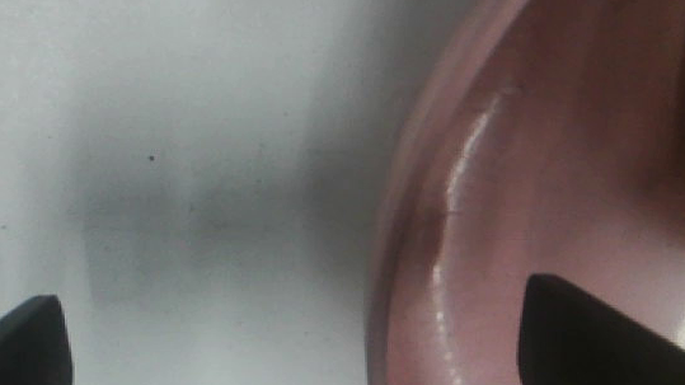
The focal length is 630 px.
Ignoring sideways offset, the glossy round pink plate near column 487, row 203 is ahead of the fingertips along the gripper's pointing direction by 1.8 cm.
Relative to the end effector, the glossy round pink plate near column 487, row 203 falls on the right.
